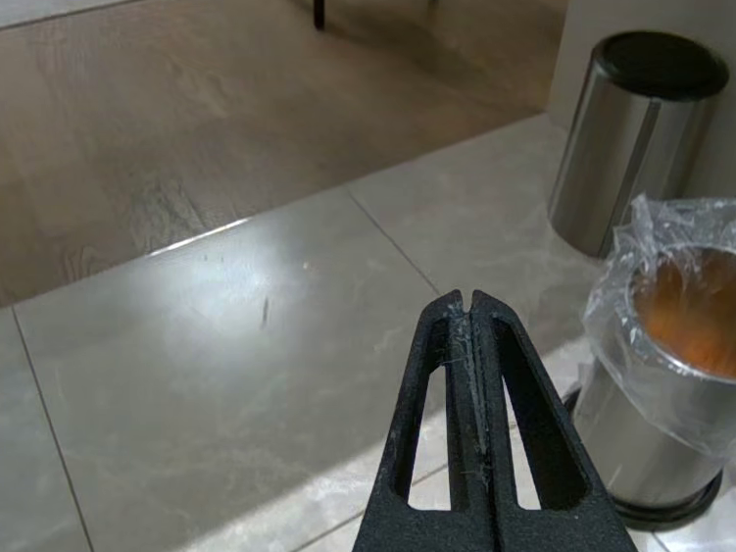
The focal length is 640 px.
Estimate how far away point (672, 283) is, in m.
0.718
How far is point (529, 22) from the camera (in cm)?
174.3
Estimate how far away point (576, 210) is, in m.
1.110
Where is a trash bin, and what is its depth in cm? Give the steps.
Pixel: (658, 75)
Edges: (573, 119), (688, 168)
Apparent size = √((688 - 573)² + (168 - 119)²) = 125 px
True size ≈ 19.7 cm
Depth = focal length · true size / apparent size = 640 · 19.7 / 125 = 100.9 cm
